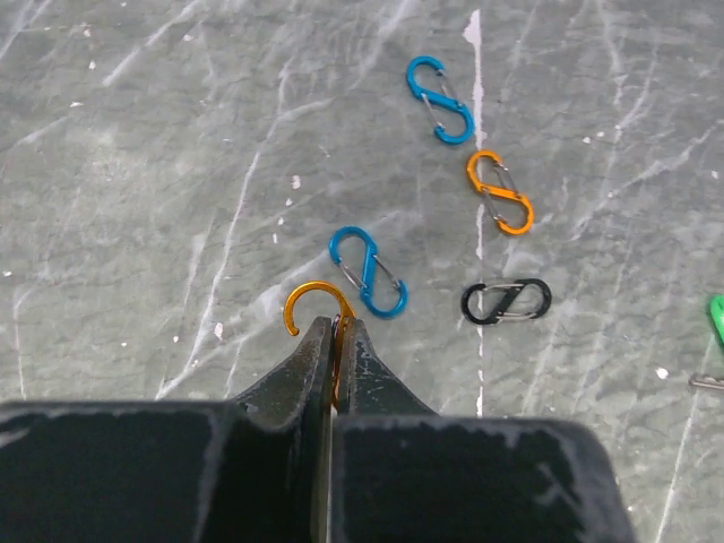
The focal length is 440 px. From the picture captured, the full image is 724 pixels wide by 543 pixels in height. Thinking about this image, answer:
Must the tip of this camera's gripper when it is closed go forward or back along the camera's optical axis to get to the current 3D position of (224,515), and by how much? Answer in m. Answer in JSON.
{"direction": "back", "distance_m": 0.111}

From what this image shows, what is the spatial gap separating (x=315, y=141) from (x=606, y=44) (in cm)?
19.3

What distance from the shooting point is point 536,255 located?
0.25 meters

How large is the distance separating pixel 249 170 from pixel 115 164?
6.2 cm

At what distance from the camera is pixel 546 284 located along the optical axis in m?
0.25

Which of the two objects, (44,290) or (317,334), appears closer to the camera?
(317,334)

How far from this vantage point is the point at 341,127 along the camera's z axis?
23.2 centimetres

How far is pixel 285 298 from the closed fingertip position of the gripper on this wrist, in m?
0.08

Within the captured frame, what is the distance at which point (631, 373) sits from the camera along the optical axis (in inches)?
10.09

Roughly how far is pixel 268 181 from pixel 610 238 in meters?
0.20

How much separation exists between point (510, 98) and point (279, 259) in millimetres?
160

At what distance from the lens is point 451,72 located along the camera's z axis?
24.6 centimetres

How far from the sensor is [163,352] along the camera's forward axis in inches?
8.18

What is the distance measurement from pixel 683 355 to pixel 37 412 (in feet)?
1.05

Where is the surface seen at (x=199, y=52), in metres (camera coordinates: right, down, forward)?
(-0.081, -0.111, 0.220)

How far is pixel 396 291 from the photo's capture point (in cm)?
23.2

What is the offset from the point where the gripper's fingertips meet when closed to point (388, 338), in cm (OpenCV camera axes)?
(1.3, 1.4, 8.0)

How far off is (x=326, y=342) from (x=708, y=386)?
27.1 cm

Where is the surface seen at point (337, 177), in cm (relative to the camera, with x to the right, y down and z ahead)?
(-1.2, -5.0, 23.0)

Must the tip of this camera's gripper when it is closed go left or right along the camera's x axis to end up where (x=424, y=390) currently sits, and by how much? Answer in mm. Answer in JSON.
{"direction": "right", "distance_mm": 32}

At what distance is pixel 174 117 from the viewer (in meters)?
0.22

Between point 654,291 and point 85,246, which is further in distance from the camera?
point 654,291

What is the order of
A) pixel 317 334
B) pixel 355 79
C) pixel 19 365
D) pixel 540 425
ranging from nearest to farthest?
pixel 540 425
pixel 317 334
pixel 19 365
pixel 355 79

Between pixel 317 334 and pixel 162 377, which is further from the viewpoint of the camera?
pixel 162 377

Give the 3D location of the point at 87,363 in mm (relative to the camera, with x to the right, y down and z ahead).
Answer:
(-125, 41, 201)

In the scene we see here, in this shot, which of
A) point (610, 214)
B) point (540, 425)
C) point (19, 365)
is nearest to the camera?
point (540, 425)

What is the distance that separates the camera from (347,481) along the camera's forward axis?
0.03 metres
